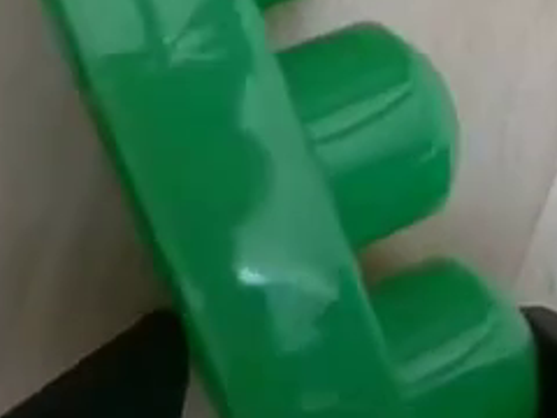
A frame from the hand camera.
Which is nearer to the camera, would you say: the spot at x=439, y=1 or the long green block at x=288, y=235?
a. the spot at x=439, y=1
b. the long green block at x=288, y=235
b
I need to know: is the spot at x=442, y=198 over 20 centimetres from the camera?
a. No
b. Yes
a
Guess how far the spot at x=8, y=24 is from the lens.
a. 9 centimetres
b. 5 centimetres
a
What's the range from the camera to the spot at x=488, y=358?
a. 9 centimetres
b. 74 centimetres
c. 36 centimetres
d. 18 centimetres
a
the spot at x=409, y=59 further than 20 centimetres from cam
a. Yes
b. No
b
Guess how far the spot at x=152, y=10 is from the lens.
a. 11 centimetres
b. 7 centimetres
b
Find the distance between the spot at x=24, y=375 and the camera.
a. 6 centimetres
b. 4 centimetres
c. 10 centimetres
c
